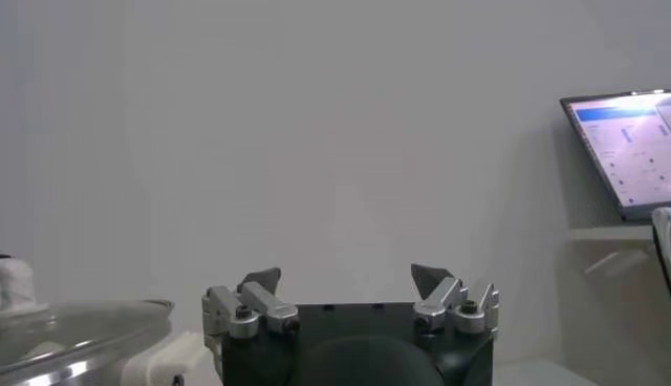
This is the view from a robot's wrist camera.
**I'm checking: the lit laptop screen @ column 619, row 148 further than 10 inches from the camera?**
Yes.

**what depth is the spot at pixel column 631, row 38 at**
28.2 inches.

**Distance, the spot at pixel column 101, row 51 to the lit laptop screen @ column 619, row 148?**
37.7 inches.

